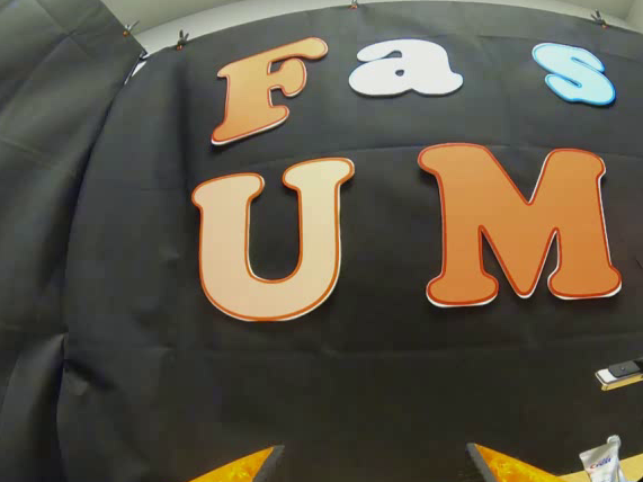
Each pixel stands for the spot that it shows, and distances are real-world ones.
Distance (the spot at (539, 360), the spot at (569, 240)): 258 millimeters.
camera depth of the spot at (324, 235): 625 millimeters.
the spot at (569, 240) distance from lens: 542 millimeters.
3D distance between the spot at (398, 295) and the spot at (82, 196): 664 millimeters.
